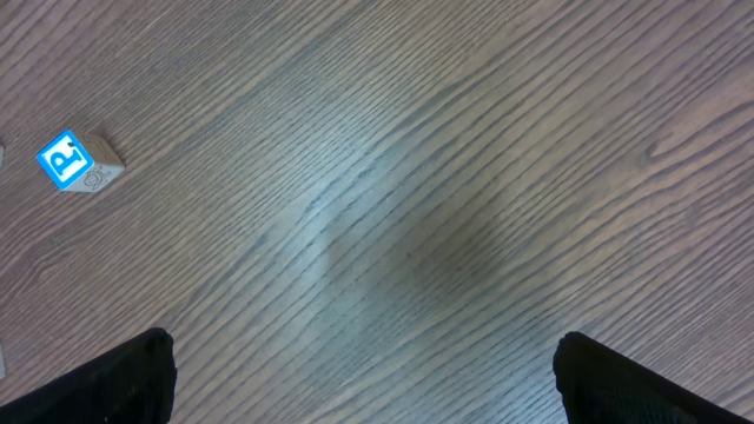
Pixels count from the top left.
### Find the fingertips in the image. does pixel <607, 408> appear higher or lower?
Pixel <607, 408> is lower in the image.

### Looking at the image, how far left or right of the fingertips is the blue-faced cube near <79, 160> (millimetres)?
Just about 194 millimetres to the left.

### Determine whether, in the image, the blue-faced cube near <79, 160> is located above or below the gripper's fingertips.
The blue-faced cube near <79, 160> appears above the gripper's fingertips in the image.

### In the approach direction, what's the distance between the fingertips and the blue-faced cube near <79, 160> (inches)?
6.6 inches forward.

